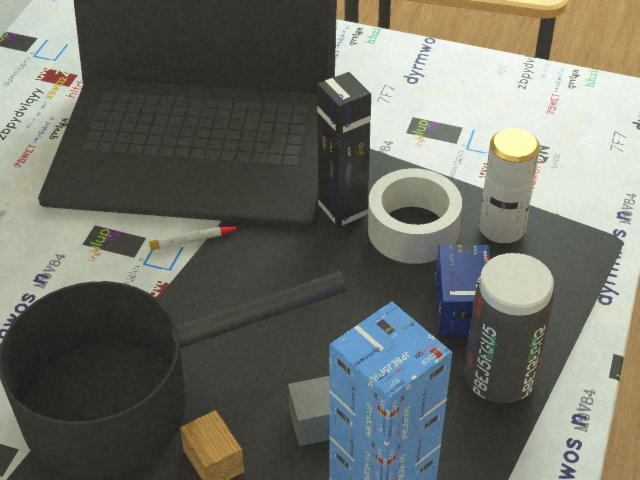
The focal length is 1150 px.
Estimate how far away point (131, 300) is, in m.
1.15
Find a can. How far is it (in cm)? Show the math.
Location: (508, 185)
Opposite edges: (485, 182), (532, 189)
Size in pixels = √((532 − 485)² + (189 − 182)²) = 48 px
True size ≈ 5.2 cm
Depth = focal length × true size ÷ size in pixels = 1150 × 5.2 ÷ 48 = 124.6 cm
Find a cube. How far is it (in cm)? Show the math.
Location: (310, 410)
Opposite edges: (308, 380), (312, 442)
Size in pixels = √((312 − 308)² + (442 − 380)²) = 62 px
True size ≈ 6.0 cm
Depth = focal length × true size ÷ size in pixels = 1150 × 6.0 ÷ 62 = 111.3 cm
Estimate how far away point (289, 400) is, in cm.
113.0
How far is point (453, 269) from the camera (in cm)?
120.0
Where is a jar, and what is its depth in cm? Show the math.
Location: (508, 327)
Opposite edges: (471, 321), (545, 334)
Size in pixels = √((545 − 471)² + (334 − 321)²) = 75 px
True size ≈ 7.0 cm
Depth = focal length × true size ÷ size in pixels = 1150 × 7.0 ÷ 75 = 107.3 cm
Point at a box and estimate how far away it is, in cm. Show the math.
Location: (457, 285)
Opposite edges: (462, 245), (462, 334)
Size in pixels = 334 − 245 = 89 px
True size ≈ 9.5 cm
Depth = focal length × true size ÷ size in pixels = 1150 × 9.5 ÷ 89 = 122.8 cm
